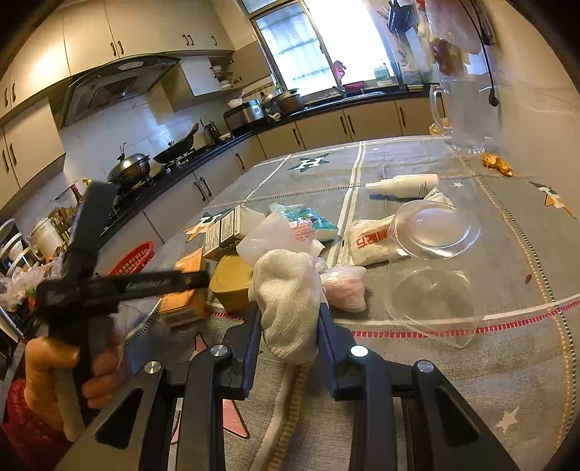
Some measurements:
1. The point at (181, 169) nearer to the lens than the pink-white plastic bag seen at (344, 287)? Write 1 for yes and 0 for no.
0
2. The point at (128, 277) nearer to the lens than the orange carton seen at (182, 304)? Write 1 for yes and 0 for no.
1
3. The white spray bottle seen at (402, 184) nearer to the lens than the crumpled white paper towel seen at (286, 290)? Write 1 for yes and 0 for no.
0
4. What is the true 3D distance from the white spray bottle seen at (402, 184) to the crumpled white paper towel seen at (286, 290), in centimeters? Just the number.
22.3
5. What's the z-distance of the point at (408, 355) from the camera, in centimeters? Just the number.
11.4
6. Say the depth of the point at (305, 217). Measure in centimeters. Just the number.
24.2
